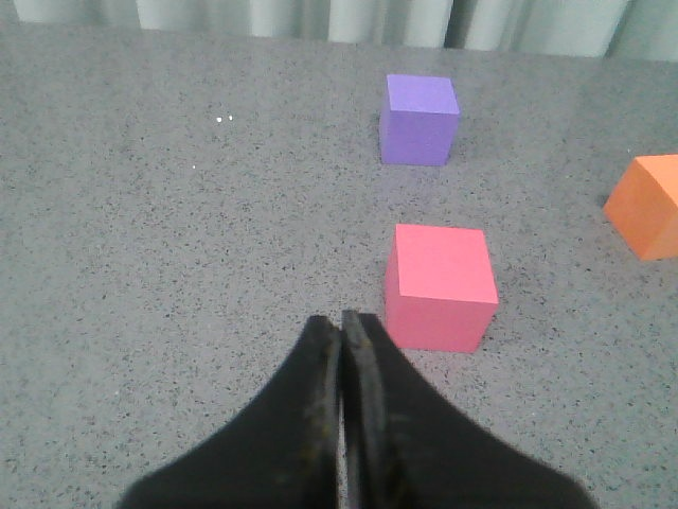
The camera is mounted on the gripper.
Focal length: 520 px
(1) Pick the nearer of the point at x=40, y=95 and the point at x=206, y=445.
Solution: the point at x=206, y=445
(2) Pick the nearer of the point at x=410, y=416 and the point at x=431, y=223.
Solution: the point at x=410, y=416
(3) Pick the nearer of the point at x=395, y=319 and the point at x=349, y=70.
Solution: the point at x=395, y=319
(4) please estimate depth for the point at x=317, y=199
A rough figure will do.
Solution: about 44 cm
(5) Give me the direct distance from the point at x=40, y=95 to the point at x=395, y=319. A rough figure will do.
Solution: about 43 cm
